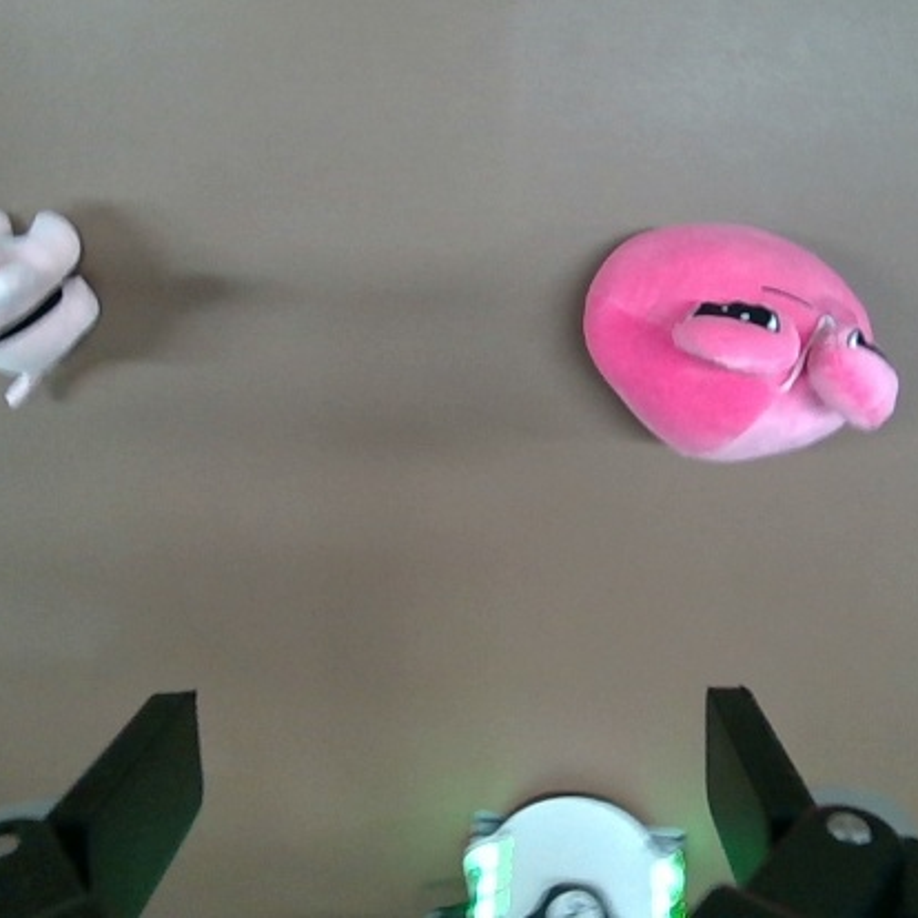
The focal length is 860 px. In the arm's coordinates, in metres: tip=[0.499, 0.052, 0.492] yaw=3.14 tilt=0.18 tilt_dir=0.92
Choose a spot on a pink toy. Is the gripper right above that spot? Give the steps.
Pink toy: pixel (730, 340)
Going straight down, the gripper lands at: (563, 297)
Gap right in the image ≈ 0.093 m
Gap up in the image ≈ 0.009 m, ignoring height (the point only appears below the landing spot because of the viewpoint)
Image right, in the arm's axes = (cos(yaw), sin(yaw)) = (cos(3.14), sin(3.14)) = (-1.000, 0.002)
Image up, in the arm's axes = (-sin(yaw), cos(yaw)) = (-0.002, -1.000)
Move = gap right × image right + gap up × image up = 0.093 × (-1.000, 0.002) + 0.009 × (-0.002, -1.000) = (-0.093, -0.009) m
Target = tip + move = (0.499, 0.052) + (-0.093, -0.009) = (0.406, 0.043) m
Distance to move = √((-0.093)² + (-0.009)²) = 0.093 m
Lined up (within 0.02 m)? 0.093 ≥ 0.02, so no
